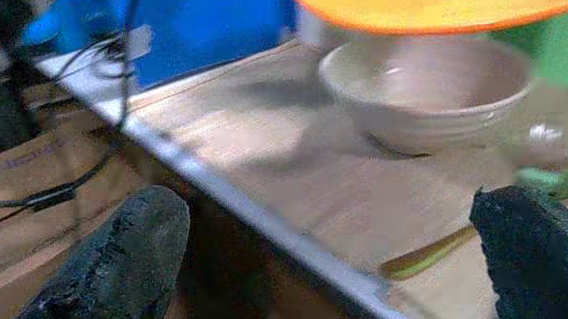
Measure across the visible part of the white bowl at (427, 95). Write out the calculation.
Real span: about 13.9 cm
Edge pixels: (335, 97), (527, 93)
Span in pixels = sqrt((527 - 335)^2 + (97 - 93)^2) = 192 px
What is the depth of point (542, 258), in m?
0.074
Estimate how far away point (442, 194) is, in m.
0.311
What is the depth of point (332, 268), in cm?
26.9
